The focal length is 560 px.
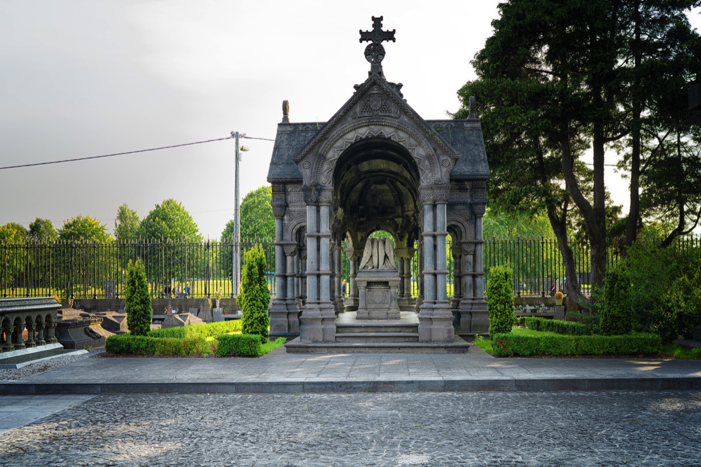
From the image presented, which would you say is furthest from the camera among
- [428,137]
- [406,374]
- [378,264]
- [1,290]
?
[1,290]

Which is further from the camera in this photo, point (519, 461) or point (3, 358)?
point (3, 358)

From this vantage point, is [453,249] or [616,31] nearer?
[453,249]

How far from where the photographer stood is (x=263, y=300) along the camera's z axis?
1585cm

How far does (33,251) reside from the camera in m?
28.2

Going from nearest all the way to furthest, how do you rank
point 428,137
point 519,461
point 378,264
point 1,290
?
point 519,461
point 428,137
point 378,264
point 1,290

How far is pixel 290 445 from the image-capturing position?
706 cm

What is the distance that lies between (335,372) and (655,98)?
56.8ft

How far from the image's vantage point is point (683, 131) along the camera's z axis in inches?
854

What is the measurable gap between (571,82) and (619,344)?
13072 mm

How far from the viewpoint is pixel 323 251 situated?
16.2 metres

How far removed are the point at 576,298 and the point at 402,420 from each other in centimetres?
1848

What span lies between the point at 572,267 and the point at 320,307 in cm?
1421

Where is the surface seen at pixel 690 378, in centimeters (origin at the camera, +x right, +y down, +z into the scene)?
(646, 276, 1063)

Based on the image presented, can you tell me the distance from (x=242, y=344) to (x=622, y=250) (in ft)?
58.1

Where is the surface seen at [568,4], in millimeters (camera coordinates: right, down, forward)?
(8657, -9122, 22266)

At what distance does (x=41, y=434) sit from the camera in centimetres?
779

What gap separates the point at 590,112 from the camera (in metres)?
22.3

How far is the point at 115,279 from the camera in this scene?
1112 inches

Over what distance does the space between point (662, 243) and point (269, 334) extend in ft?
53.1

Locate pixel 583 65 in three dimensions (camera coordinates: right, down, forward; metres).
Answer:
(9.78, -7.04, 23.45)

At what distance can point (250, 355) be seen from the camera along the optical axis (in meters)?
14.3

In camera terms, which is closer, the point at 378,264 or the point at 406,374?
the point at 406,374
